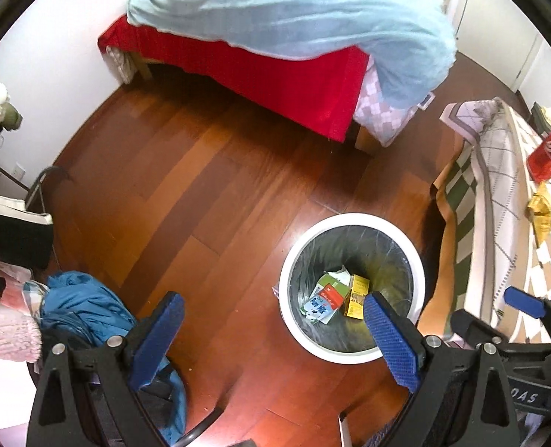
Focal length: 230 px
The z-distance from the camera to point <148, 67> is 105 cm.
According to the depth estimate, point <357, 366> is 52 cm from the camera.
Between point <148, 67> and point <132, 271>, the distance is 127 cm.
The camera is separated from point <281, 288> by 35 cm.
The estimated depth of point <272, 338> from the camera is 57 cm.
